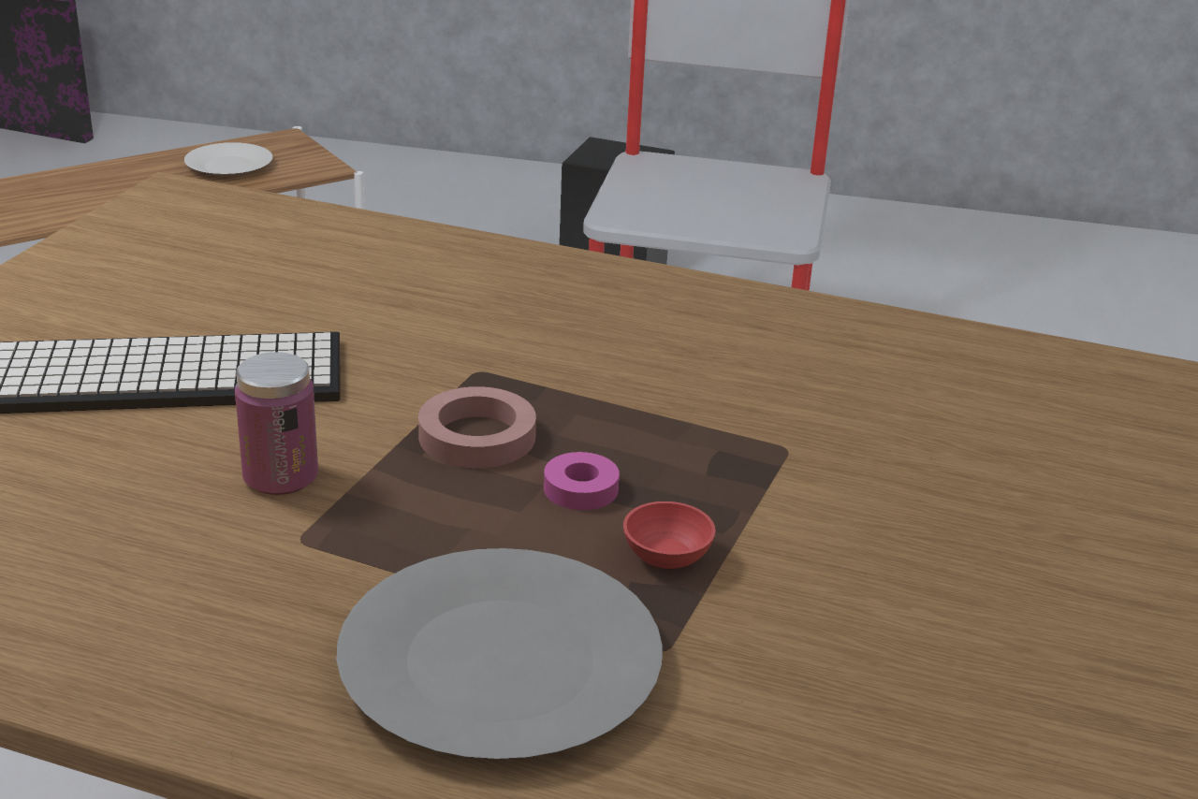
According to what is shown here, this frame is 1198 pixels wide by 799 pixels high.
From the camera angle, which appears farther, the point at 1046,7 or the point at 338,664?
the point at 1046,7

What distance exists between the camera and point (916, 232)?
3951mm

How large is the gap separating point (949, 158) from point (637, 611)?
3.09 meters

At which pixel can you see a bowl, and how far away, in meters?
(668, 533), 1.328 meters

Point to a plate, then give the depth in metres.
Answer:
(499, 653), 1.181 metres

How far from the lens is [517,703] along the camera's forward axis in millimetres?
1132

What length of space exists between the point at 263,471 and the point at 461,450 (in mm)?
185

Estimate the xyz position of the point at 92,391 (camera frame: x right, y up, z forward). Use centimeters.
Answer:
(-50.2, 0.8, 148.0)

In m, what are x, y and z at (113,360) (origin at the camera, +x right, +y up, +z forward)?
(-0.499, 0.040, 1.536)

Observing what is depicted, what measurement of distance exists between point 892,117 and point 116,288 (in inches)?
108.01

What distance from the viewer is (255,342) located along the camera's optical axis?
1585 millimetres

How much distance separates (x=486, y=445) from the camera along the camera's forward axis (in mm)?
1410

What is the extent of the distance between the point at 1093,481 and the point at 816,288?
2205 millimetres

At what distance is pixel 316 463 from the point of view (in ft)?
4.53

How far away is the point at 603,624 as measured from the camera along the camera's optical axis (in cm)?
121.0

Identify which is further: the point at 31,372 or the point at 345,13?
the point at 345,13

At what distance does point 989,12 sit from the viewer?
3842mm

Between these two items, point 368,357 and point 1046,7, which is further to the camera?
point 1046,7

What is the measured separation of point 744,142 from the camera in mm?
4136
